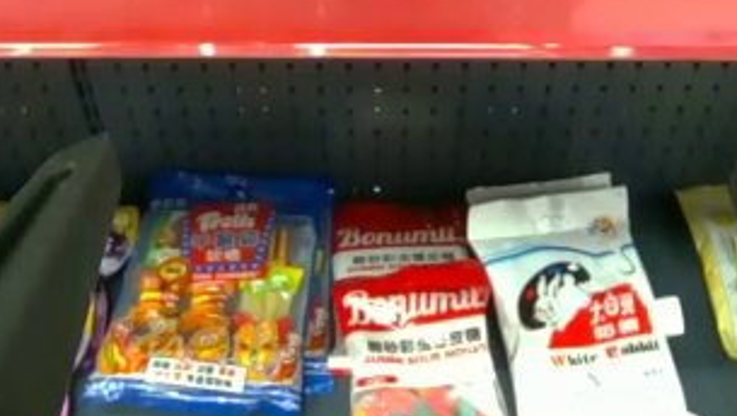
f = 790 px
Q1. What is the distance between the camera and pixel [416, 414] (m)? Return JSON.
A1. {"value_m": 0.570}

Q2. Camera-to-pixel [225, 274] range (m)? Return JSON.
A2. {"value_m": 0.636}

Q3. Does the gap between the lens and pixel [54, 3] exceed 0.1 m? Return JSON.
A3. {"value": true}

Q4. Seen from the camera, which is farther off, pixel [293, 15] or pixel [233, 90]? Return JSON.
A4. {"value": "pixel [233, 90]"}

